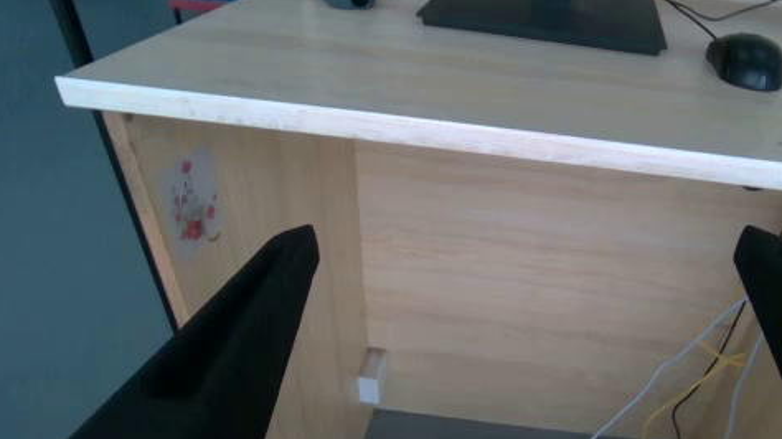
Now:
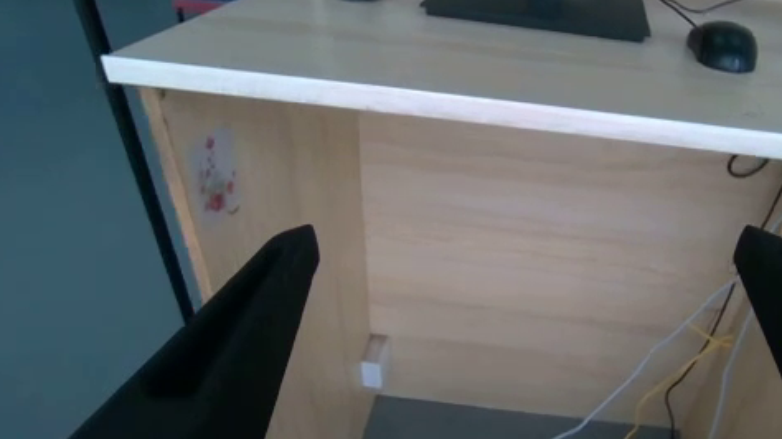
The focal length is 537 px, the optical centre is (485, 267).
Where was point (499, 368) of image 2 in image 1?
[500, 383]
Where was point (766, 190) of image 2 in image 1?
[781, 203]
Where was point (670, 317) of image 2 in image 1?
[678, 333]
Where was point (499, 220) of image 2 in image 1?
[501, 233]
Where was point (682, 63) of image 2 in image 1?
[701, 79]
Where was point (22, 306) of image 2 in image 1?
[12, 314]
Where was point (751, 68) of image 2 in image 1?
[778, 86]
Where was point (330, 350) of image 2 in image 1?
[325, 369]
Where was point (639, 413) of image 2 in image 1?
[646, 430]
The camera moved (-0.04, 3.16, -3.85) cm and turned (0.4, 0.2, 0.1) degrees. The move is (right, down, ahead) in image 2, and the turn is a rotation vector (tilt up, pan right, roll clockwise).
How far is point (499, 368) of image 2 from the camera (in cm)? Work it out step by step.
Same point in image 1: (500, 383)
Lens distortion: small
Corrected for the turn = (500, 383) rotated by (-0.4, -0.2, -0.1) degrees = (498, 387)
Shift in y = 387 - 368 = 19 px
Pixels from centre = 387 - 267 = 120 px
Depth = (focal length * move down - pixels from centre * move ahead) / shift = (537 * 3.16 - 120 * (-3.85)) / 19 = (1696.92 - (-462)) / 19 = 2158.92 / 19 = 113.6 cm
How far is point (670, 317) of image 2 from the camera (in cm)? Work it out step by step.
Same point in image 1: (678, 333)
Lens distortion: small
Corrected for the turn = (678, 333) rotated by (-0.4, -0.2, -0.1) degrees = (676, 336)
Shift in y = 336 - 317 = 19 px
Pixels from centre = 336 - 267 = 69 px
Depth = (focal length * move down - pixels from centre * move ahead) / shift = (537 * 3.16 - 69 * (-3.85)) / 19 = (1696.92 - (-265.65)) / 19 = 1962.57 / 19 = 103.3 cm
